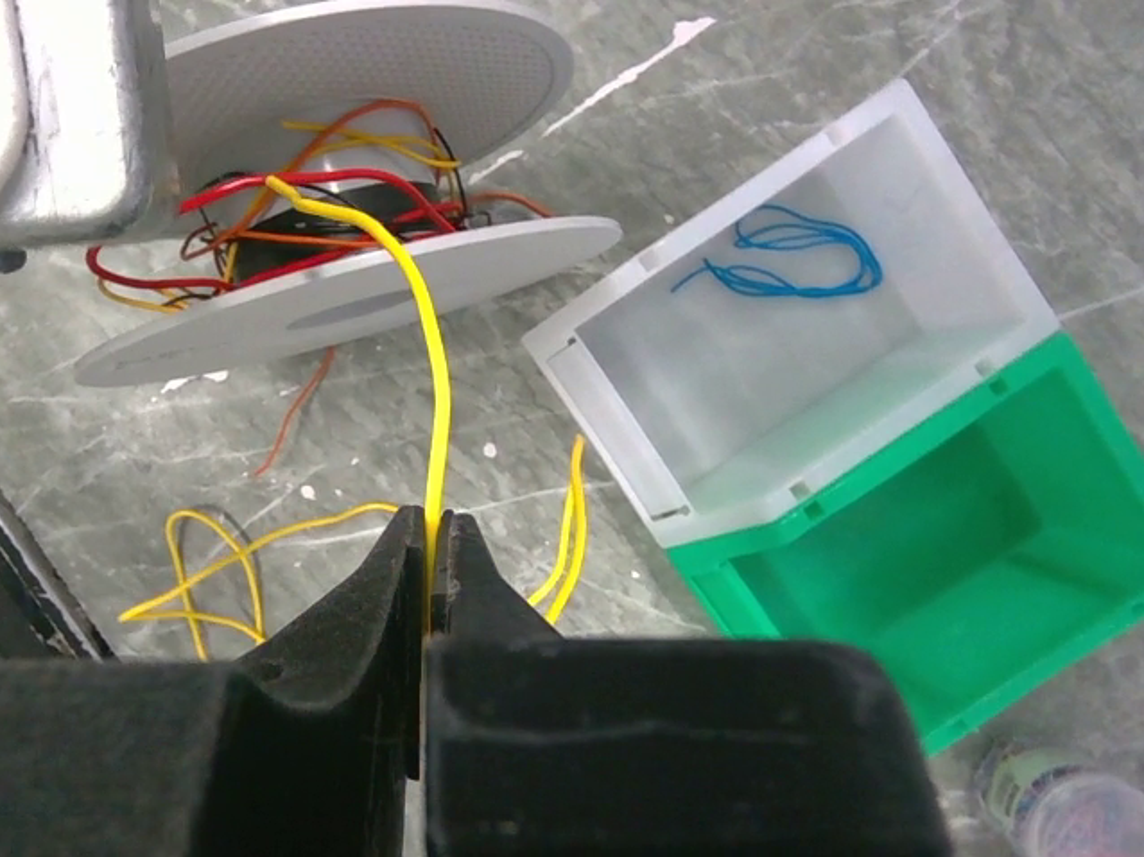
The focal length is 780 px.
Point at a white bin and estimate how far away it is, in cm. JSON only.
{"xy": [732, 393], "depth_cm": 39.0}
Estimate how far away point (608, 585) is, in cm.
39.9
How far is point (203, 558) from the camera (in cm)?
40.1
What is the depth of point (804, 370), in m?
0.388
